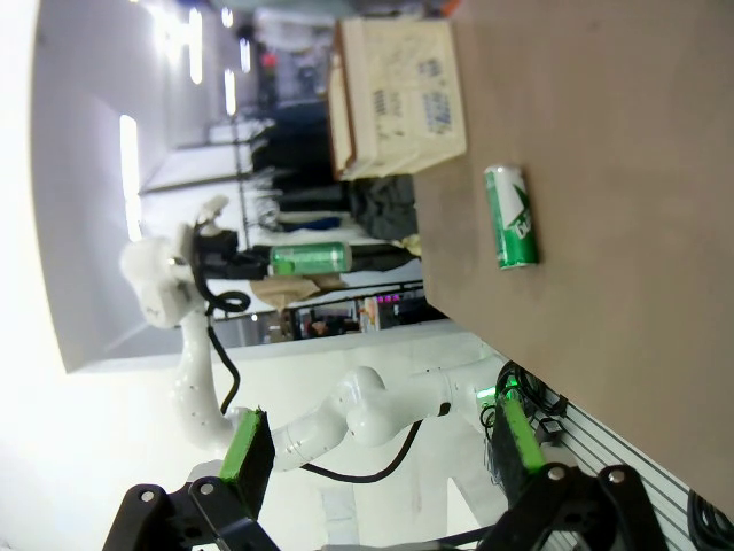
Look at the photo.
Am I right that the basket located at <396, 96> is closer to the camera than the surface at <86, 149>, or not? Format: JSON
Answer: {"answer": true}
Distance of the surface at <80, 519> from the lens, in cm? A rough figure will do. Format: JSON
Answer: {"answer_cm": 161}
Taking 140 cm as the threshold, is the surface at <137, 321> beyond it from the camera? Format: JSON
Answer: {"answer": true}
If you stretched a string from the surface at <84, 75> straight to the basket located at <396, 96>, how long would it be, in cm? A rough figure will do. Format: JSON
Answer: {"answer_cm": 262}
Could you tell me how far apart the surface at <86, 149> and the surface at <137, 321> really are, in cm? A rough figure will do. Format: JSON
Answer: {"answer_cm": 114}
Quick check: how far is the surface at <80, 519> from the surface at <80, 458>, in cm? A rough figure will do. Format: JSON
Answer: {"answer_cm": 46}
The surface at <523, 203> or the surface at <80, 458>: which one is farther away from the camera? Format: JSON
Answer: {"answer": "surface at <80, 458>"}
